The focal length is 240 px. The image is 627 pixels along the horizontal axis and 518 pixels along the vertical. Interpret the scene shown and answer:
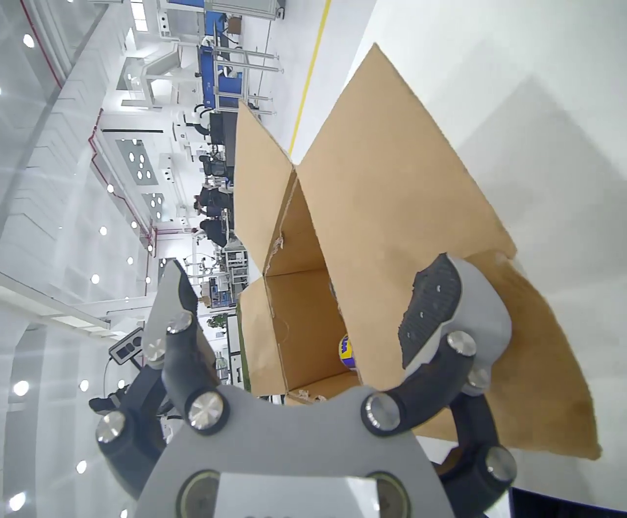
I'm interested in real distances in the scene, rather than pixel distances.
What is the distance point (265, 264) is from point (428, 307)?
40.1 cm

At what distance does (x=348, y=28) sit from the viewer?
57.77 inches

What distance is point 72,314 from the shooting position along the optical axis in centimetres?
397.1

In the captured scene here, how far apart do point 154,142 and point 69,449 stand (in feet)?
19.91

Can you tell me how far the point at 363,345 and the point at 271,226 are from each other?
0.24 metres

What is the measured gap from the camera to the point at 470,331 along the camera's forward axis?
7.0 centimetres

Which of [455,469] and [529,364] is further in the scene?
[529,364]

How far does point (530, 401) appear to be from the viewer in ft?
0.30

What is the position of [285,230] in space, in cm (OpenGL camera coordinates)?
(-2.9, 2.9, -35.2)

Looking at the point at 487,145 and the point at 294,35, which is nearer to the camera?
the point at 487,145

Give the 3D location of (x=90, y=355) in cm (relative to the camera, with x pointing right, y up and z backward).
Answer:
(-438.4, -215.9, -456.4)

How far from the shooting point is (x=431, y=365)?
66mm

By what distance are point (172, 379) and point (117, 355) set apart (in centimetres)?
46.7

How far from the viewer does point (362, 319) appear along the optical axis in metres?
0.17

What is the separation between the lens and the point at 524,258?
19.1 centimetres

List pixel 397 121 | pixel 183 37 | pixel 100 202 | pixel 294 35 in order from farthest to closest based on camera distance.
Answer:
pixel 100 202 → pixel 183 37 → pixel 294 35 → pixel 397 121

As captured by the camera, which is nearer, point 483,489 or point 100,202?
point 483,489

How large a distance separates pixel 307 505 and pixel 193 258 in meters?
6.85

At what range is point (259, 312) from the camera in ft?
1.68

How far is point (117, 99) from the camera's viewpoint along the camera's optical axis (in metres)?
4.66

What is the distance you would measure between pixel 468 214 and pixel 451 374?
0.08 metres

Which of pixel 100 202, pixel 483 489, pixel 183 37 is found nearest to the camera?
pixel 483 489

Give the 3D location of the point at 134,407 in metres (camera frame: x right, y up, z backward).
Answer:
(-0.051, -0.047, -0.067)
